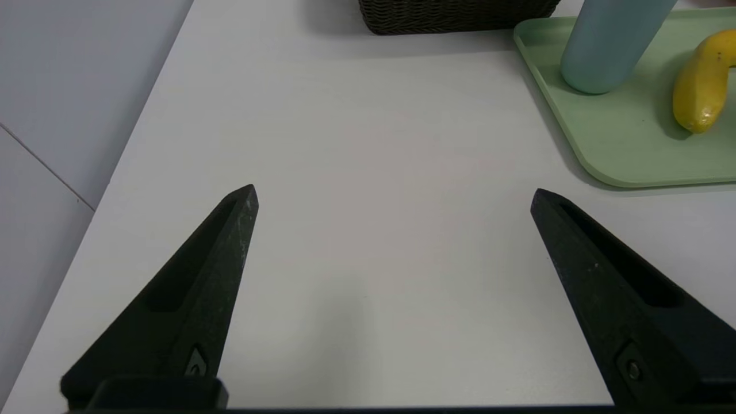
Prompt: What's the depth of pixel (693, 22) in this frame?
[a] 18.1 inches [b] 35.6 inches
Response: a

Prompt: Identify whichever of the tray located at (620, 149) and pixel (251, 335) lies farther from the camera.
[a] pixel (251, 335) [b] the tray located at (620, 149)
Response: b

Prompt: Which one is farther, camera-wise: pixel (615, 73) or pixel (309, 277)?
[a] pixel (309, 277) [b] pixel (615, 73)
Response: b

